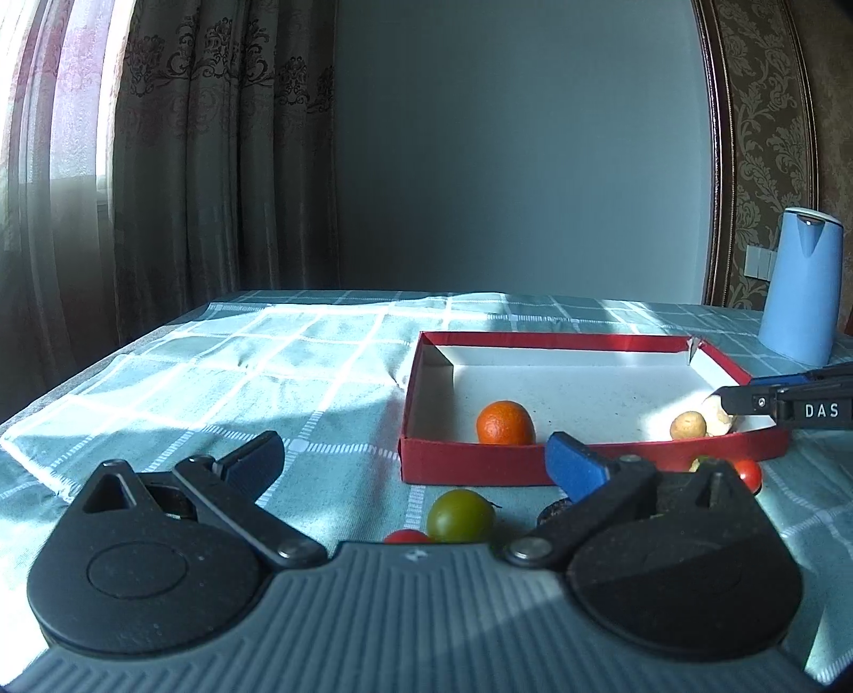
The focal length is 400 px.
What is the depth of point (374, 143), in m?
1.236
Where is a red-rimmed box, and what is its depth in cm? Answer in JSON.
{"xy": [480, 459], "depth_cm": 21.8}
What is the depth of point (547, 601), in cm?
4.7
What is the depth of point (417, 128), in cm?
117.7
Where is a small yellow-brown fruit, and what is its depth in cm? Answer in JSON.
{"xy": [688, 425], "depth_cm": 23.6}
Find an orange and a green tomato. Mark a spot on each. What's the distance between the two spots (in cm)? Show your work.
Orange: pixel (505, 422), depth ≈ 22.5 cm
Green tomato: pixel (460, 515), depth ≈ 17.2 cm
Offset across the image ≈ 4.6 cm
Depth offset = 22.5 - 17.2 = 5.3 cm
Straight-line distance = √(offset across the image² + depth offset²) = √(4.6² + 5.3²) = 7.0 cm
